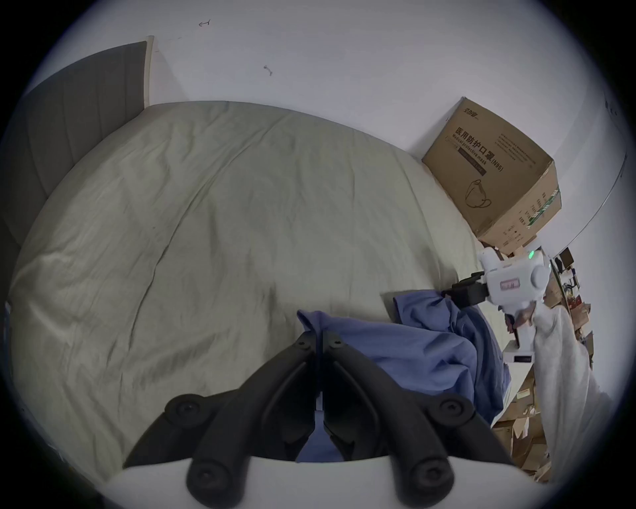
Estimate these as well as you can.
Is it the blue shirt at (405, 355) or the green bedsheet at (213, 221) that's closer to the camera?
The blue shirt
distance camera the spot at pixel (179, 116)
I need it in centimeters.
About 40.2 cm
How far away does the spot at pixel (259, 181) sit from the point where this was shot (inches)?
About 12.6 in
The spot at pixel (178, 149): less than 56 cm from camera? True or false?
True
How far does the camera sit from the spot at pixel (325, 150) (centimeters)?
About 48.3 cm
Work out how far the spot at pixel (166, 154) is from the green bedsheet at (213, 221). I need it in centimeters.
About 25.7 cm
